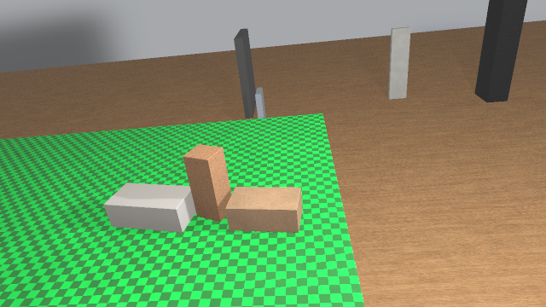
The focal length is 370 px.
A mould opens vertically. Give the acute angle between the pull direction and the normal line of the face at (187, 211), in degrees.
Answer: 90
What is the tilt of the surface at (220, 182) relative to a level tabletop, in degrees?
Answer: 90
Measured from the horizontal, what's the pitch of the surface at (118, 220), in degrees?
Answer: 90
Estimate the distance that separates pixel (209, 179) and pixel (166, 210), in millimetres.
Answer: 83
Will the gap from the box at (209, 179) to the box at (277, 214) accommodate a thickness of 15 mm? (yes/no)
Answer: No
